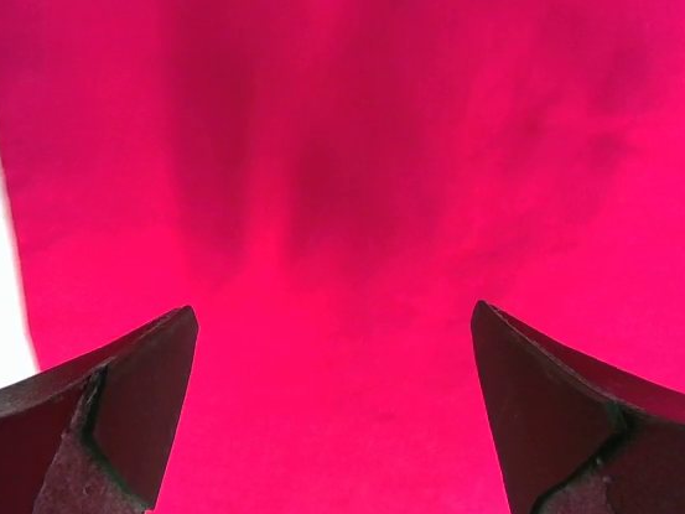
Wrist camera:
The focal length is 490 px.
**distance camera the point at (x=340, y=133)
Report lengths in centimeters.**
15.5 centimeters

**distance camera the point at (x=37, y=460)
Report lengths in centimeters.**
7.2 centimeters

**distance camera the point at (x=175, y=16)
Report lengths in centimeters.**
13.6 centimeters

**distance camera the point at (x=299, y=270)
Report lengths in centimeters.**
17.8 centimeters

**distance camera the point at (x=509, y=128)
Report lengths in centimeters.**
15.8 centimeters

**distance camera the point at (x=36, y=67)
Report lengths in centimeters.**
14.1 centimeters

